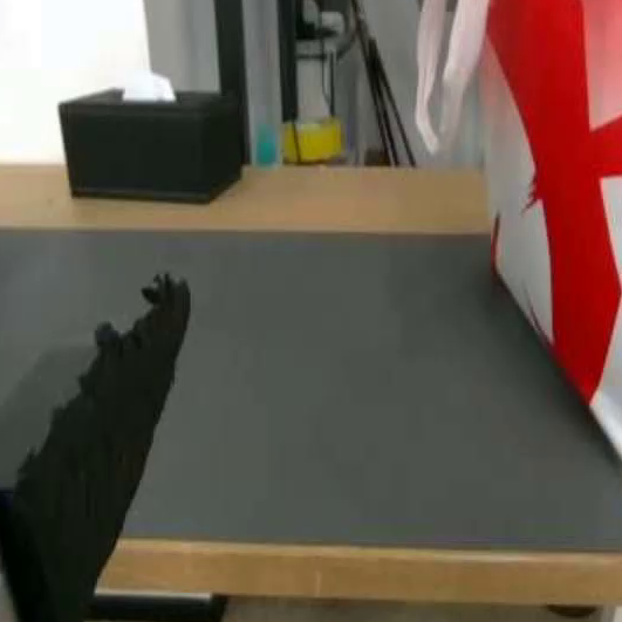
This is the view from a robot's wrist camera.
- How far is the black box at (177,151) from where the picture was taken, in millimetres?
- 723 mm
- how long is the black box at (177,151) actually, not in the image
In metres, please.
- 0.233 m
